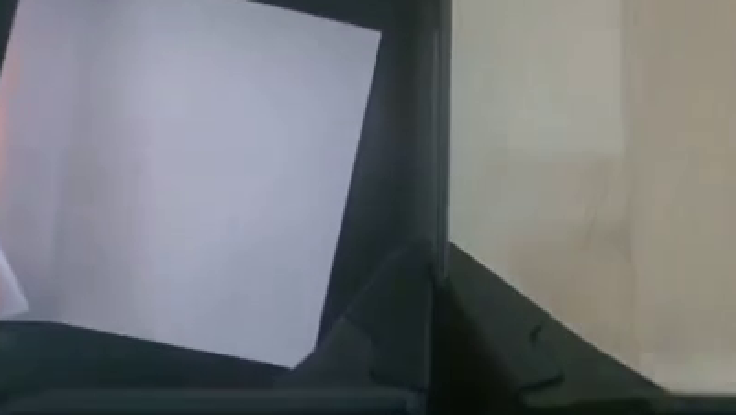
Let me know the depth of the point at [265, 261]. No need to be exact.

around 125 millimetres

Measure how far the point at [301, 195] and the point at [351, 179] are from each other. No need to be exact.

around 11 millimetres

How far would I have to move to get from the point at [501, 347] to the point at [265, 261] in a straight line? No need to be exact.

around 68 millimetres

